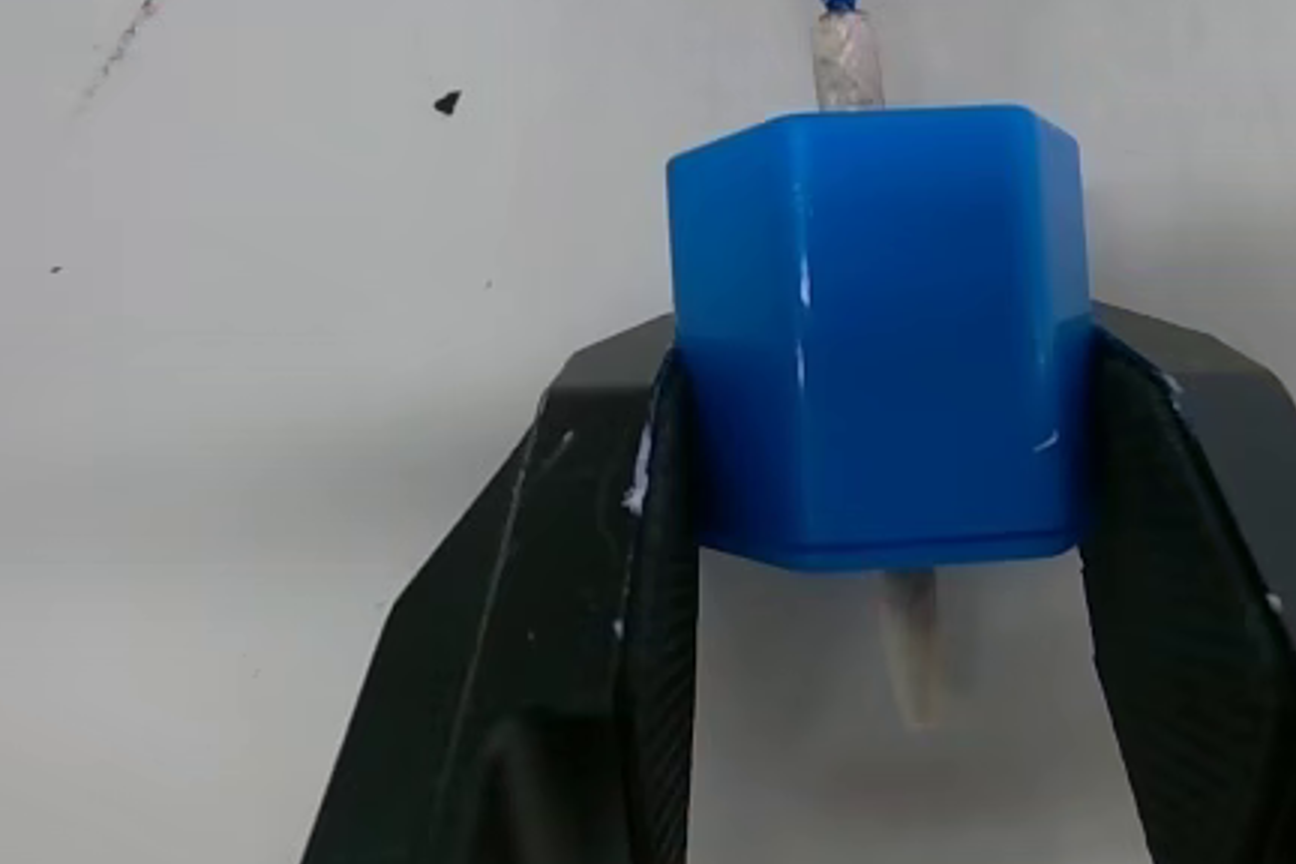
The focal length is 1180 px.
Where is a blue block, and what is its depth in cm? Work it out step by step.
Location: (877, 334)
Edge pixels: (869, 108), (898, 569)
Apparent span = √((898 - 869)² + (569 - 108)²) = 462 px
Real span ≈ 3.1 cm
Depth = focal length × real span / apparent span = 1180 × 3.1 / 462 = 7.9 cm
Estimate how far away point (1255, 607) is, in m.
0.060
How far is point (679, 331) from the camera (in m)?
0.091
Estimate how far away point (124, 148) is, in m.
0.113
